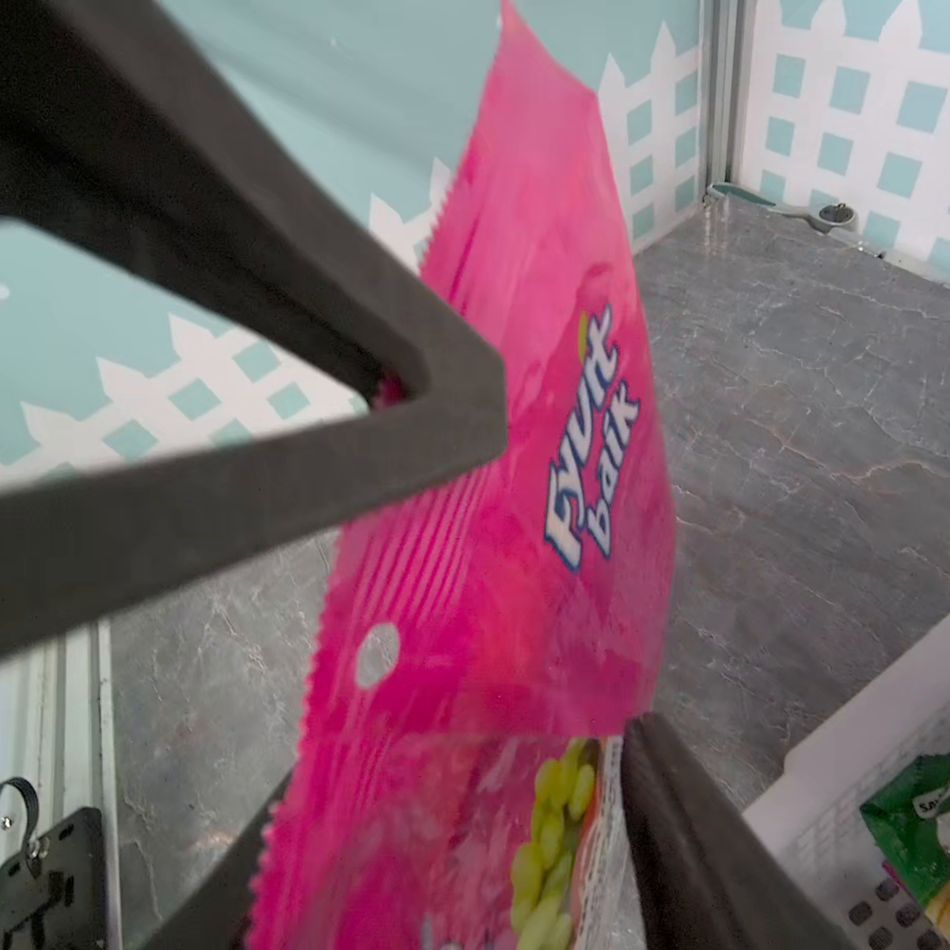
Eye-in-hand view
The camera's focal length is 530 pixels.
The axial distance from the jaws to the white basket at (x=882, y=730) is 3 inches.
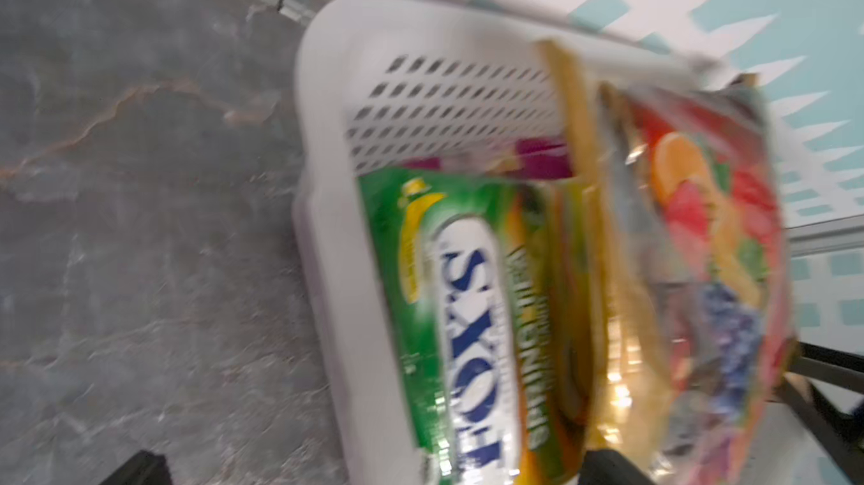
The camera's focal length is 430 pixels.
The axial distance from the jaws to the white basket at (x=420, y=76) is 5 inches.
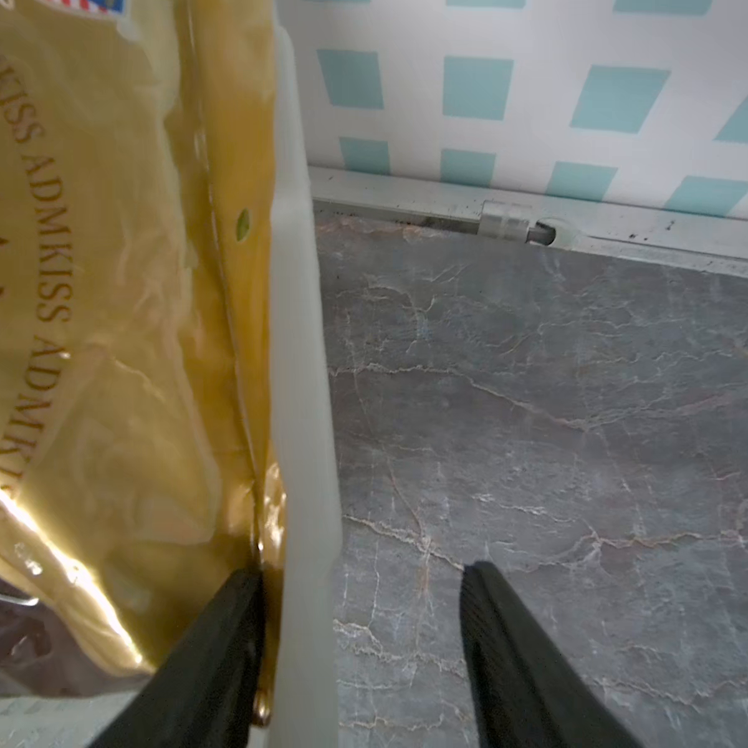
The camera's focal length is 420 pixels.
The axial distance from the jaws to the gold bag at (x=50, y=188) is 1 inch.
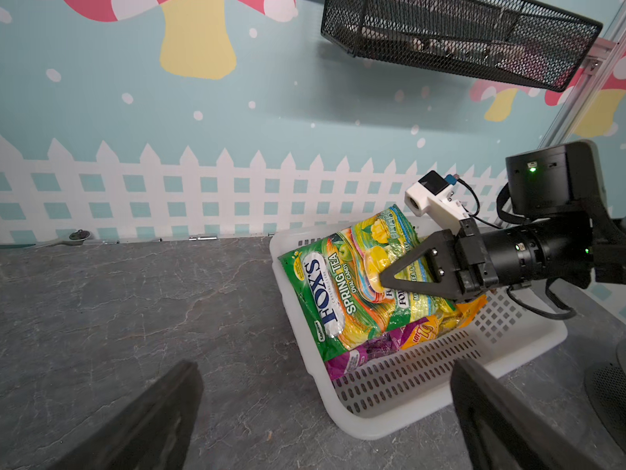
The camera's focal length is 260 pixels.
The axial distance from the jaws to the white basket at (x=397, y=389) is 6 inches.
